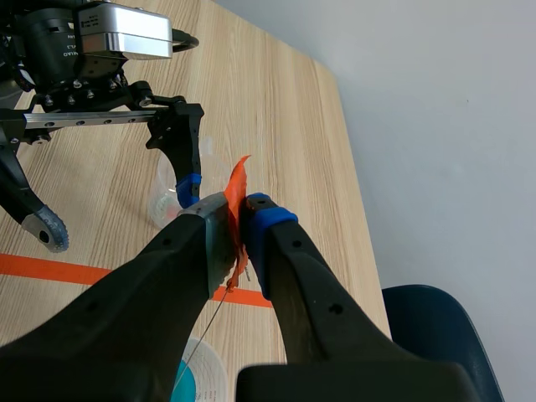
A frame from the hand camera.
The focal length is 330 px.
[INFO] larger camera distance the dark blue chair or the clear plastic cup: the dark blue chair
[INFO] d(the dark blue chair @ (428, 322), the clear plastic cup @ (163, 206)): 48.9 cm
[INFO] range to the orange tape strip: 32.2 cm
